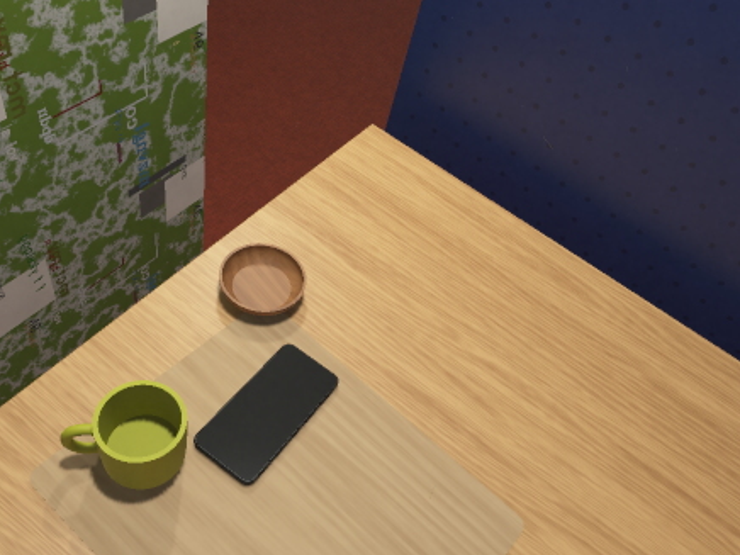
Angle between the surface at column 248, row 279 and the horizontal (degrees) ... 0
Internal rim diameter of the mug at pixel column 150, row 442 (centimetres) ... 6.8
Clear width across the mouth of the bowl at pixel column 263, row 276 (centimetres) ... 8.8
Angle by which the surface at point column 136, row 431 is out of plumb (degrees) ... 90
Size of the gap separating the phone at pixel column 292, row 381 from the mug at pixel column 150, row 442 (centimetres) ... 0.7
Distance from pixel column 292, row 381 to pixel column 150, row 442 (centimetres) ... 14.9
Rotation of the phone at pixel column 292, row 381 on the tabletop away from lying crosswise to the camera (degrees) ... 56
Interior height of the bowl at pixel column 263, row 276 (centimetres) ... 1.9
